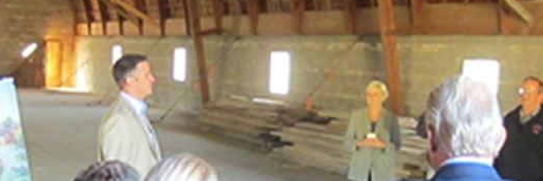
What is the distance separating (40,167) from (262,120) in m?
4.88

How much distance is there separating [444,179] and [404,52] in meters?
13.3

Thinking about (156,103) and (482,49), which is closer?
(482,49)

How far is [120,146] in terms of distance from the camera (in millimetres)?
4772

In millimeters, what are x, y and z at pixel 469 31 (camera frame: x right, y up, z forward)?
(3195, 955, 13968)

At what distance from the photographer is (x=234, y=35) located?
21.8m

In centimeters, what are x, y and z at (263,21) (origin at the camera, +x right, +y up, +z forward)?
(-18, 163, 2050)

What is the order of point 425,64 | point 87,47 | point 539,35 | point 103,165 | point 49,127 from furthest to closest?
point 87,47 → point 49,127 → point 425,64 → point 539,35 → point 103,165

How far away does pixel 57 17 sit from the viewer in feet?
110

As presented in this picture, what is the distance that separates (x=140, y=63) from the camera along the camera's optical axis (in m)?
4.92

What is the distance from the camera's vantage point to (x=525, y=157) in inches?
254

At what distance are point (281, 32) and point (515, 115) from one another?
43.4 feet

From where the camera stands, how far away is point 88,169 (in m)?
3.04

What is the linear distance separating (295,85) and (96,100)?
10126 mm

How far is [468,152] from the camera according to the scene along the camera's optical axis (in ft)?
7.56

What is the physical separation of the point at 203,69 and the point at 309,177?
9.04m

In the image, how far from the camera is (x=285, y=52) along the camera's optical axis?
19616mm

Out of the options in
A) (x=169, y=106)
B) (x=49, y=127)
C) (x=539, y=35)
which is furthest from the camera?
(x=169, y=106)

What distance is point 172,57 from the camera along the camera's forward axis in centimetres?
2536

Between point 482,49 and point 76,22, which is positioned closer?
point 482,49

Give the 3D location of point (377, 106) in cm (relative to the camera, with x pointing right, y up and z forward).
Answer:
(86, -13, 709)

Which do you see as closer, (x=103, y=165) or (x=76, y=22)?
(x=103, y=165)

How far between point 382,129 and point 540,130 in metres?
1.28
